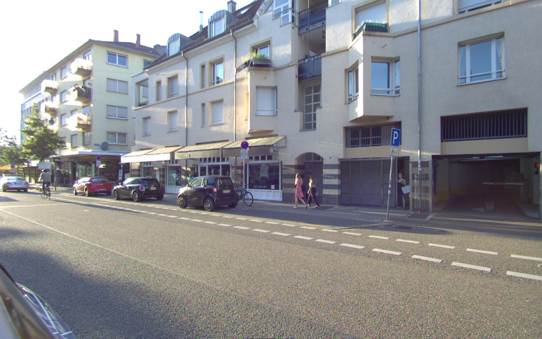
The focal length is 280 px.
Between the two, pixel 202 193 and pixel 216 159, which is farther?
pixel 216 159

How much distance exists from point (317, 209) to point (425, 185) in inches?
179

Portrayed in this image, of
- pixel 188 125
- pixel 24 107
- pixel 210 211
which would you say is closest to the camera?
pixel 210 211

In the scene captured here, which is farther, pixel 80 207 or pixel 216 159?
pixel 216 159

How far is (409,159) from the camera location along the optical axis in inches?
554

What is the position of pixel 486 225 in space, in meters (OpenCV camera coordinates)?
(6.80, 1.71, 8.70)

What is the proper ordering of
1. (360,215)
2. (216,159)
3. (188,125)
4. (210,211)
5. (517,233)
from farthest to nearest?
1. (188,125)
2. (216,159)
3. (210,211)
4. (360,215)
5. (517,233)

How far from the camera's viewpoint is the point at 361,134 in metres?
14.5

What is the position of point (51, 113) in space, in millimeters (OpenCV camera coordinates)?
(-30079, -7469, 39318)

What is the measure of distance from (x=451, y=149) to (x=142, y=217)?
39.2 feet

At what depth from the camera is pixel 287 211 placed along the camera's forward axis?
1266cm

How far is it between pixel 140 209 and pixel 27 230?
576 cm

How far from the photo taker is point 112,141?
1321 inches

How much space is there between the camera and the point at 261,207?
44.9ft

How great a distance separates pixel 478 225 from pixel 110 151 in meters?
35.1

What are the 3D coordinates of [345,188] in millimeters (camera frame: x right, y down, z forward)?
(4166, 1051, 14951)

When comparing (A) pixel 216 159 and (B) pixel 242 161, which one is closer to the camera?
(B) pixel 242 161

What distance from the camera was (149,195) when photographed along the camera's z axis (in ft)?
54.6

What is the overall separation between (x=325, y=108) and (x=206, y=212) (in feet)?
24.9

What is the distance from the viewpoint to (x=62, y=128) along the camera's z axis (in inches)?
1514

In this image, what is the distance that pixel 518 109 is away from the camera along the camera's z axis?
32.3 ft

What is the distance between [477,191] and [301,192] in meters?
15.8

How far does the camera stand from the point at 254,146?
1529 cm
